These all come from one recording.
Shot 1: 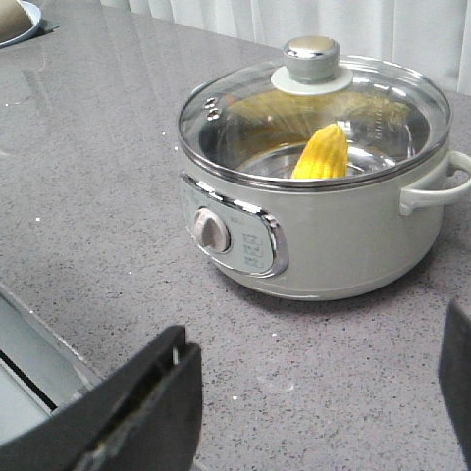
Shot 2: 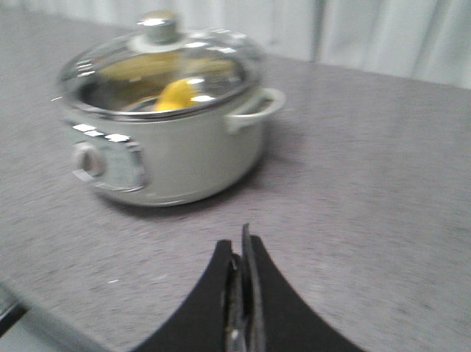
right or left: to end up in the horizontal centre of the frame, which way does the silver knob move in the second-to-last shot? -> left
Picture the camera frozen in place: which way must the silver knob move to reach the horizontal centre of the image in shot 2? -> right
